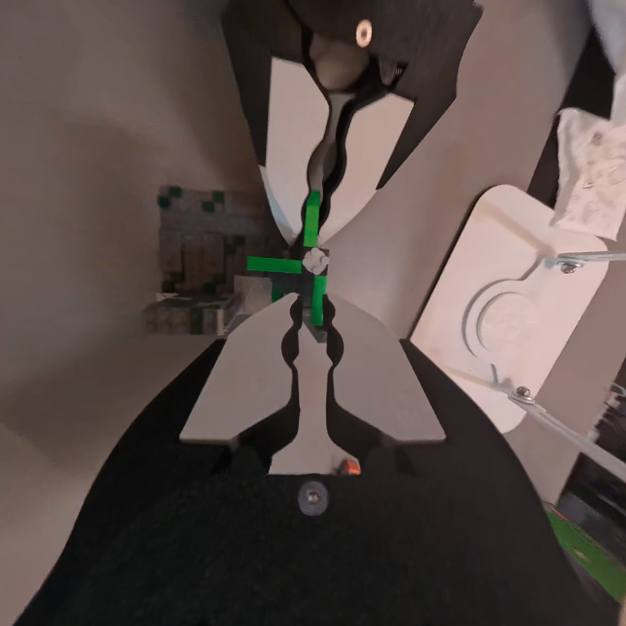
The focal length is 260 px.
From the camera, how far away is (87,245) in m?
0.206

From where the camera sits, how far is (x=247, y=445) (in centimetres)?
6.4

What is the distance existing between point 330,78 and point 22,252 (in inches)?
9.88

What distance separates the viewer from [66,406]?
0.228m

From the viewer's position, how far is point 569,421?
0.309 m

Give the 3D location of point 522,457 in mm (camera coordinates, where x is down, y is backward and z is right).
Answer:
(171, -311, 248)

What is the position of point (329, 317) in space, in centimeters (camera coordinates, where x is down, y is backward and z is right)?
(0.2, -11.4, 0.7)

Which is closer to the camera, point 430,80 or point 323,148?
point 430,80

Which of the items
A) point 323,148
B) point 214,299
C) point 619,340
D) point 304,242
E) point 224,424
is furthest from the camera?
point 619,340

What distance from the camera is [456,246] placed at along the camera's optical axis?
244mm

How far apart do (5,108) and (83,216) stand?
79mm

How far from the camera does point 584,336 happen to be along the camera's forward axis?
0.945 ft

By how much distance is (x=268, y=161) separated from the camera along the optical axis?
0.130 meters

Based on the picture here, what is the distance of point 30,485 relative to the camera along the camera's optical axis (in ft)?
0.775

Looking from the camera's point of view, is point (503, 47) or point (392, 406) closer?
point (392, 406)

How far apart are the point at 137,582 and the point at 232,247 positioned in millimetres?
205

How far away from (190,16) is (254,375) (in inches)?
10.26

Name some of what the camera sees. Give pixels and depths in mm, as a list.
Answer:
- board [528, 305]: 257 mm
